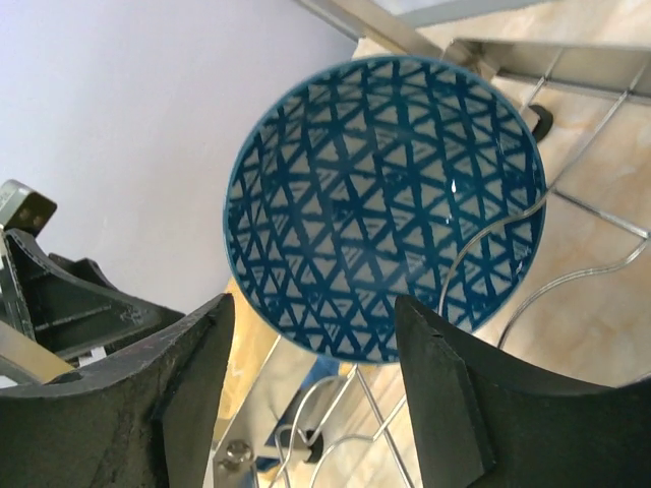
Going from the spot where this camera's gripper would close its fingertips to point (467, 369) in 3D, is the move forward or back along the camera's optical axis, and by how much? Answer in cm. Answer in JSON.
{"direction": "back", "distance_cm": 6.8}

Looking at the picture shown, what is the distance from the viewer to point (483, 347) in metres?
0.094

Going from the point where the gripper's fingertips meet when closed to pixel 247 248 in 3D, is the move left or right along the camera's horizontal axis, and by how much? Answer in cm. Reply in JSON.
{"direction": "left", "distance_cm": 2.6}

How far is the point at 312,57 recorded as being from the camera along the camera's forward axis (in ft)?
1.793

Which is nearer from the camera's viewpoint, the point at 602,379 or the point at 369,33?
the point at 602,379

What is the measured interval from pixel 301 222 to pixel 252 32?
0.445 m

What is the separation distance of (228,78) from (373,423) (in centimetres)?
46.5

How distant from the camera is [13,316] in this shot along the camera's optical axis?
0.273m

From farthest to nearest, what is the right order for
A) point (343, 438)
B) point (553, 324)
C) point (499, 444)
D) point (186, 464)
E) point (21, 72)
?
1. point (21, 72)
2. point (343, 438)
3. point (553, 324)
4. point (186, 464)
5. point (499, 444)

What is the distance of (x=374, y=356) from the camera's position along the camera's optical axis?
16.7 centimetres

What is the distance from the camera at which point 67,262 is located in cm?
37.2

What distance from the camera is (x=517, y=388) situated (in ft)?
0.212

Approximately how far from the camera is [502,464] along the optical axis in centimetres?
6.6

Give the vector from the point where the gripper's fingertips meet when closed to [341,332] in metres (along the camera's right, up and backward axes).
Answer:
(0.010, -0.016, -0.021)

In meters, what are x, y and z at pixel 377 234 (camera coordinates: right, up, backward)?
(0.024, 0.006, -0.185)

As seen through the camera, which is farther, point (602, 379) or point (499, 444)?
point (602, 379)

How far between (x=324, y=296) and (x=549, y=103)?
15.5 cm

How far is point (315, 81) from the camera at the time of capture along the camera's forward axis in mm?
134

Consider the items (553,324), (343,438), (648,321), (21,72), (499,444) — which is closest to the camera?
(499,444)

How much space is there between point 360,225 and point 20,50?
1.649 ft

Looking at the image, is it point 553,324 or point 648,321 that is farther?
point 553,324

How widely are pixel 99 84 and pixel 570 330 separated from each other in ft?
1.816

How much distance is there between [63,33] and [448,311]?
53.4 cm

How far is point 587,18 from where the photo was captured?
8.39 inches

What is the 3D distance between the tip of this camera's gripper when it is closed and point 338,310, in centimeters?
2.8

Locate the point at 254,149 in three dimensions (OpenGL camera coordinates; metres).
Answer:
(-0.025, 0.035, -0.141)

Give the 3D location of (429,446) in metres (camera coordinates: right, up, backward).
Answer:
(0.028, -0.053, -0.105)
